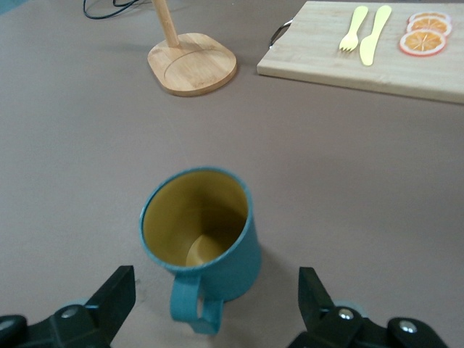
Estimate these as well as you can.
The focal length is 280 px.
Need the left-right offset of the cup wrt the fingertips. -> left: 2.5 centimeters
how much to nudge the hand left or right for the wooden cutting board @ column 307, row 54 -> right: 12.4 centimeters
Teleop check — nudging the hand 20 centimeters forward, would it still be short of the cup? -> no
